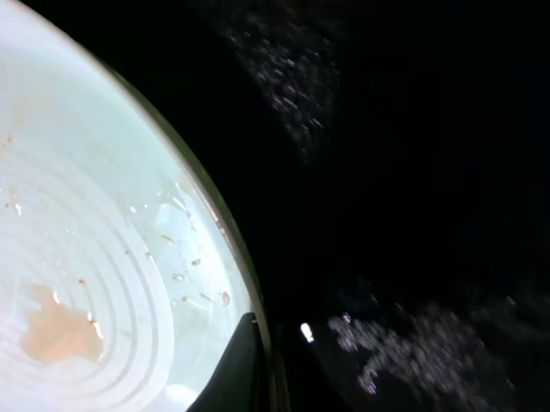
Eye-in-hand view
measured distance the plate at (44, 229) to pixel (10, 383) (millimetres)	72
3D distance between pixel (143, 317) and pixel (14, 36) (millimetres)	80
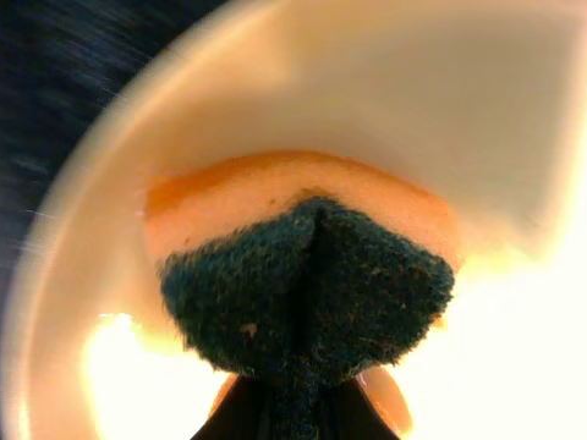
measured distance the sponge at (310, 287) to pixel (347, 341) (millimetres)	12
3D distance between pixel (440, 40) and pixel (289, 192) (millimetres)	42
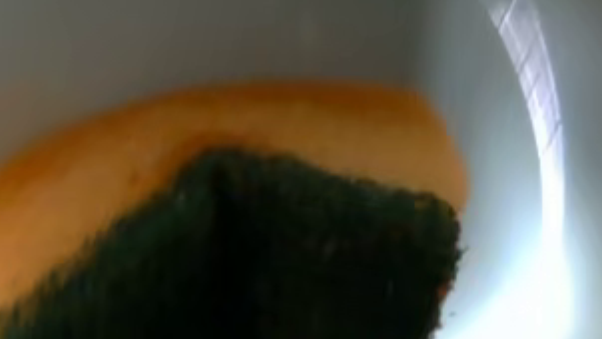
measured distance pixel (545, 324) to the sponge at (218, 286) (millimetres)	65
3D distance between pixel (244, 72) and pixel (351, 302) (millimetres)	31
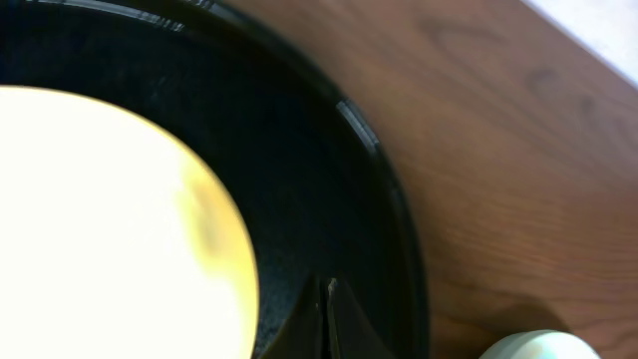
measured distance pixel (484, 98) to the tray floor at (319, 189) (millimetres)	189
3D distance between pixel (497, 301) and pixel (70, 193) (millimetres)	297
